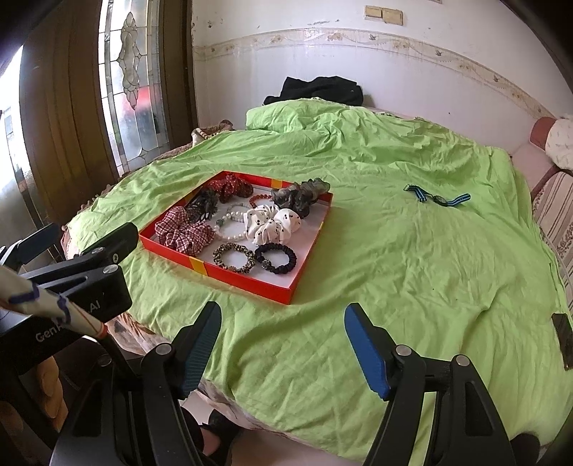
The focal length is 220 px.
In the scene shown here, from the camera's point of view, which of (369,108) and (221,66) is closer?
(369,108)

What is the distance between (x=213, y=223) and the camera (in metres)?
0.366

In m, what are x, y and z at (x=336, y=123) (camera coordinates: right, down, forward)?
(0.178, -0.410, 0.635)

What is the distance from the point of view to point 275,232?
12.33 inches

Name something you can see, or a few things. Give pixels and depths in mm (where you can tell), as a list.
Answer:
- plaid scrunchie (183, 229): 311 mm
- red tray (258, 283): 249 mm
- black hair tie (276, 258)
- leopard hair tie (233, 257)
- white dotted scrunchie (272, 222): 314 mm
- blue striped strap (438, 199): 489 mm

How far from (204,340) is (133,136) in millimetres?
1187

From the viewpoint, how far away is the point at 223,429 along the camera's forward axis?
37.2cm

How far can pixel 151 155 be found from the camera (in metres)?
0.967

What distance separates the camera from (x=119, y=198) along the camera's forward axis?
0.435m

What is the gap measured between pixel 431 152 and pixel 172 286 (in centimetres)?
75.8

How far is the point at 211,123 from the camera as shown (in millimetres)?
1191

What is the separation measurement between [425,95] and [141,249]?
3.659 feet

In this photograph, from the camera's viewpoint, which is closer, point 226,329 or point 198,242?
point 226,329

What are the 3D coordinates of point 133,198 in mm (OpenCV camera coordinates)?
(-350, -113, 421)

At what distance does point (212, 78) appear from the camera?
0.983m

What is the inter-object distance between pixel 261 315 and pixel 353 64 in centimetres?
104.4

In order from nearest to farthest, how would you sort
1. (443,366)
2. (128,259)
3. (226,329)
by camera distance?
(443,366)
(226,329)
(128,259)

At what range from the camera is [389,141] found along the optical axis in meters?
0.579
